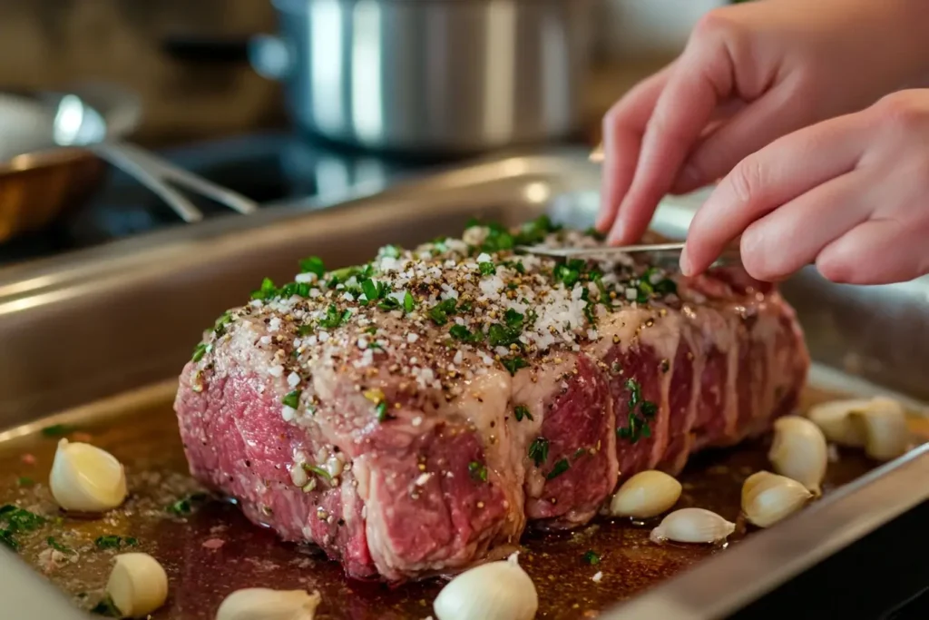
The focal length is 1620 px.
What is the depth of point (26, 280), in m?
0.65
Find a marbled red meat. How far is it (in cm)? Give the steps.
Position in the image: (473, 394)
Edges: (185, 440), (803, 348)
Size in pixels = √((803 - 185)² + (440 - 348)²) = 625 px
Real size ≈ 21.6 cm
Depth = focal length · real size / size in pixels = 1620 · 21.6 / 625 = 56.0 cm
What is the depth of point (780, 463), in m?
0.61
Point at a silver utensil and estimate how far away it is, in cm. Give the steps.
Position in the image: (611, 250)
Edges: (517, 249), (740, 255)
Size in pixels = √((740 - 517)² + (255 - 249)²) = 223 px
Real size ≈ 8.6 cm
Depth = focal length · real size / size in pixels = 1620 · 8.6 / 223 = 62.5 cm
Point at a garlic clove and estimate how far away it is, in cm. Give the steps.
Position in the image: (692, 527)
Edges: (651, 531), (735, 526)
Size in pixels = √((735 - 651)² + (531 - 526)²) = 84 px
Real size ≈ 2.9 cm
Depth = focal length · real size / size in pixels = 1620 · 2.9 / 84 = 55.9 cm
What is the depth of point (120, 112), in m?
0.80
